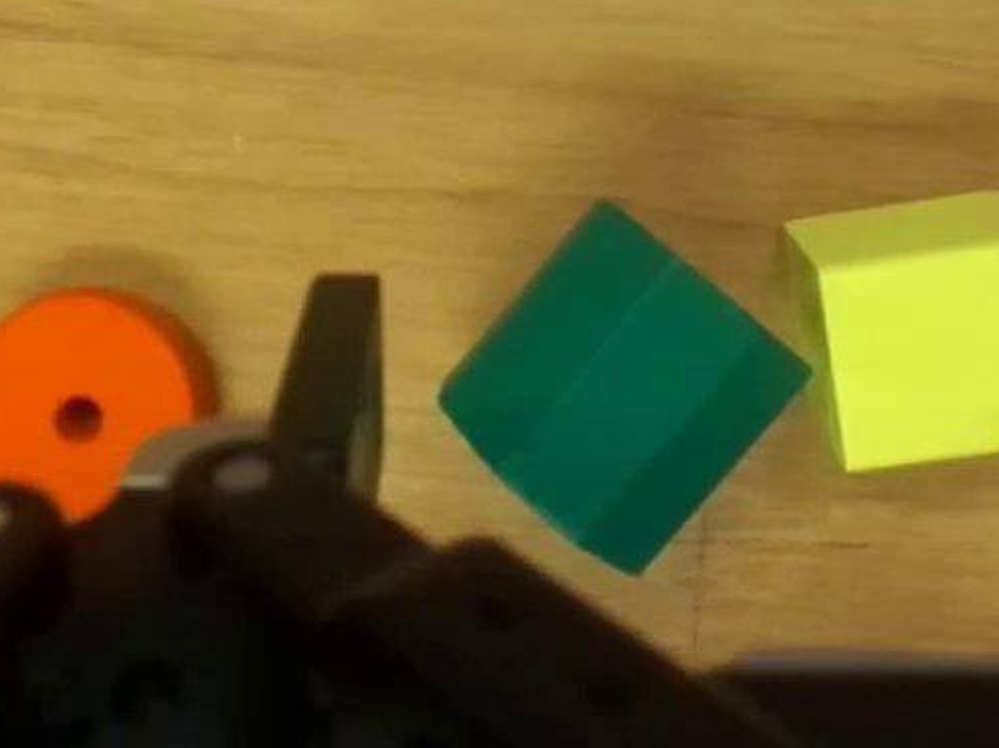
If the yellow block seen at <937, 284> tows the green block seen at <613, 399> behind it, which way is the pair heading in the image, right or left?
Right

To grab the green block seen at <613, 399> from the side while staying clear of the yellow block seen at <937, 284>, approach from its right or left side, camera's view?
Left

